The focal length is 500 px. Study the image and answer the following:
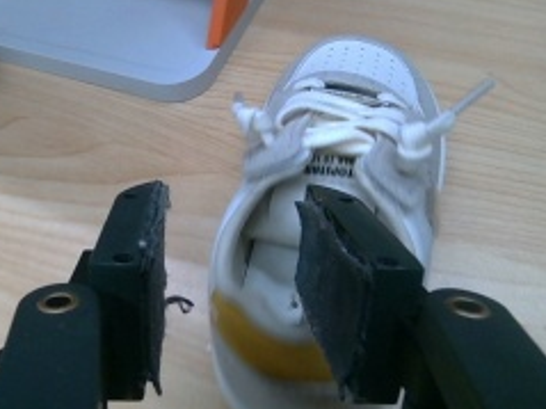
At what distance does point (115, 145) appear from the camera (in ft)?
0.75

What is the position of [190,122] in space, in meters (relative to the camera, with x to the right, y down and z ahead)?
(-0.040, -0.040, 0.236)

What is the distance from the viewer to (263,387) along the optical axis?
138 millimetres

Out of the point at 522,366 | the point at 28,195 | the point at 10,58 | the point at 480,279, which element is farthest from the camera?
the point at 10,58

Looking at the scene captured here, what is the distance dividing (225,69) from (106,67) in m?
0.06

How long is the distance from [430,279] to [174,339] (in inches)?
3.81

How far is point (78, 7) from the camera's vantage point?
27.2 centimetres

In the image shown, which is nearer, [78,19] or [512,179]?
[512,179]

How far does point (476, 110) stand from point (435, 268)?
0.08 metres

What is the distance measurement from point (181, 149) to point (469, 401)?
186mm

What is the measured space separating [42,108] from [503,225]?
0.714ft

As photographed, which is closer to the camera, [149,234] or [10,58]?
[149,234]

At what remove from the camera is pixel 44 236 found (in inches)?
8.00

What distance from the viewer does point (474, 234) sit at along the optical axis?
0.668 ft

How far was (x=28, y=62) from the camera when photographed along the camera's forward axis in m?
0.26

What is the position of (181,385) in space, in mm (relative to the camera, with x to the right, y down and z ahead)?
(-32, 64, 171)

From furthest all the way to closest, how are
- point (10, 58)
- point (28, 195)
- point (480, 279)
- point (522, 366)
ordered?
point (10, 58), point (28, 195), point (480, 279), point (522, 366)

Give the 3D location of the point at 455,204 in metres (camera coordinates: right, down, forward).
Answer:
(0.071, 0.000, 0.211)

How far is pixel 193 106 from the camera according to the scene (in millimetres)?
242

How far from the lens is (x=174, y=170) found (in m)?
0.22

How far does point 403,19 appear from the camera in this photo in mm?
271

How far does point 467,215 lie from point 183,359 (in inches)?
4.84

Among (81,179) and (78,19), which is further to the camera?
(78,19)
